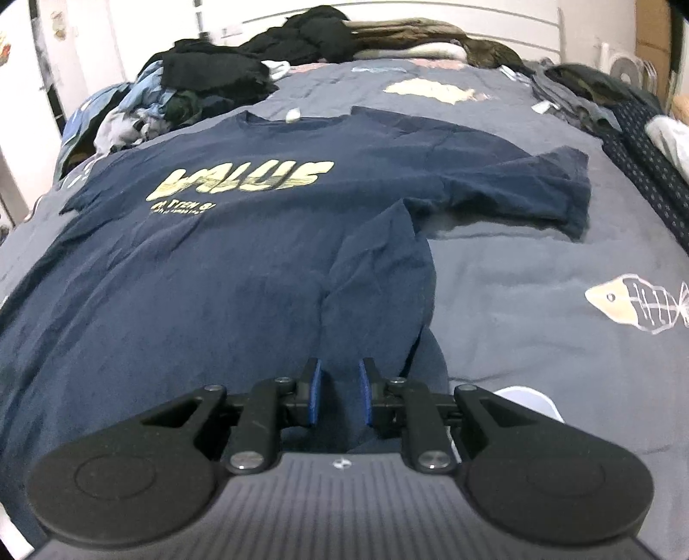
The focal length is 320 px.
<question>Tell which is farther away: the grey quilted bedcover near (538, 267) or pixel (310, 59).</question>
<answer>pixel (310, 59)</answer>
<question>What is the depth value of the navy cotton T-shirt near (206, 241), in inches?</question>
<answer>roughly 9.6 in</answer>
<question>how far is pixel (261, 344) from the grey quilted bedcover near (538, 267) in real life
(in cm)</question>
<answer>roughly 20.0 cm</answer>
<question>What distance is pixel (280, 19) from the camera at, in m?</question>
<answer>roughly 1.257 m</answer>
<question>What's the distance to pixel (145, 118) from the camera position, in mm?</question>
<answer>roughly 591 mm</answer>
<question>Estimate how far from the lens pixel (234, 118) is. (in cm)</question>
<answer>roughly 47.7 cm</answer>
